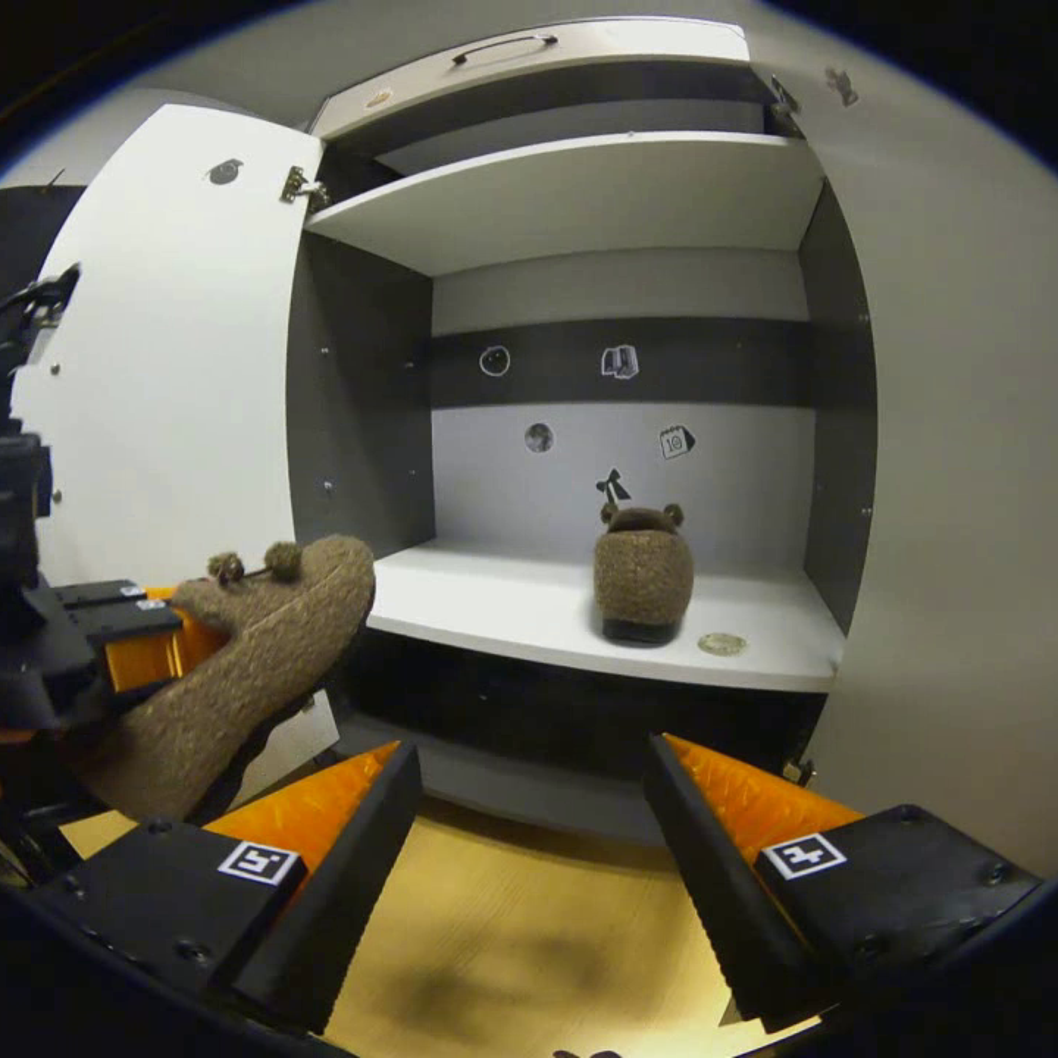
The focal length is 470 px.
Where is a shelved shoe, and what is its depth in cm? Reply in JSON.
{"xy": [644, 572], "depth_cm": 29.9}
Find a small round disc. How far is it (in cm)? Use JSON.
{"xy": [720, 642], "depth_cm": 31.6}
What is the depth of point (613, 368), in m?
0.522
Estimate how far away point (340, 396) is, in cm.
45.8
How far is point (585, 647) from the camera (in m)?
0.324
